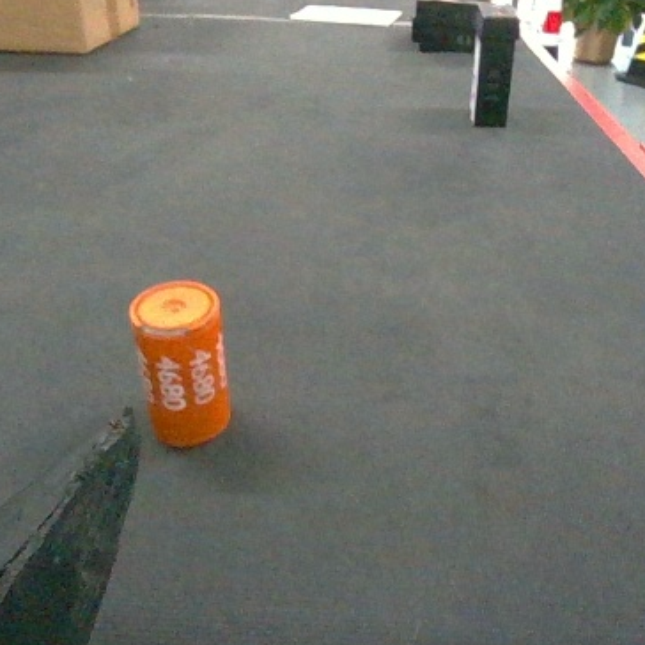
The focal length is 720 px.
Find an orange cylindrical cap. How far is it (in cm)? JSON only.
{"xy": [176, 314], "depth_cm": 36.4}
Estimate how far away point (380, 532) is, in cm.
35.0
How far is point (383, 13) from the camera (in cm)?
158.3
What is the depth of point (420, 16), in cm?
121.4
